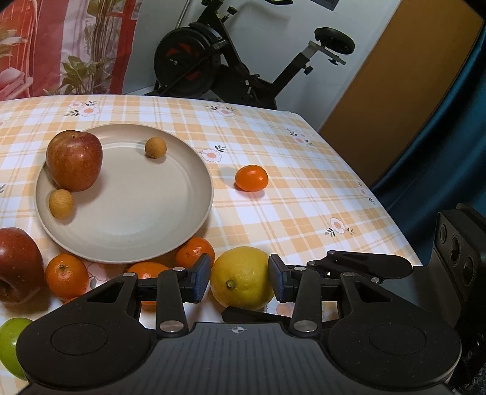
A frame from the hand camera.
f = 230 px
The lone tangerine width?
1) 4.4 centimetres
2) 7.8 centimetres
1
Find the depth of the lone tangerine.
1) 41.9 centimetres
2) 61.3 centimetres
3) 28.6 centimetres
3
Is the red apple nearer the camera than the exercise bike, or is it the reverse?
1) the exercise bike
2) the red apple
2
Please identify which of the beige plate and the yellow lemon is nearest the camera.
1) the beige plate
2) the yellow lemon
2
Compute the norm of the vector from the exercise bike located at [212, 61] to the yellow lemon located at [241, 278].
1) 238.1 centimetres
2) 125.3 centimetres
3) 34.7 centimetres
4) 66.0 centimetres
2
